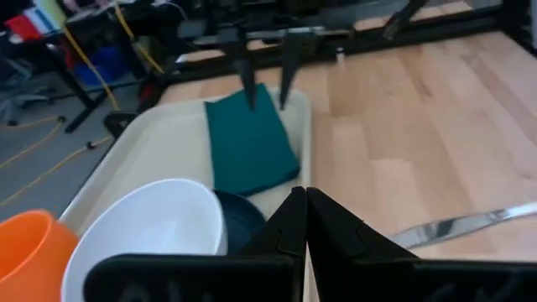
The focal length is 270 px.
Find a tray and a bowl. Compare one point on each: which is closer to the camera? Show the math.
Tray: at (161, 149), depth: about 48.3 cm
Bowl: at (164, 221), depth: about 31.1 cm
Compare the depths: 31.1 < 48.3
Closer: bowl
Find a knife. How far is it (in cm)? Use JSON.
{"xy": [435, 231], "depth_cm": 27.4}
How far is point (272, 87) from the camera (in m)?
0.554
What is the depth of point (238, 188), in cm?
37.0
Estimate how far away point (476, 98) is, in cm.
39.7
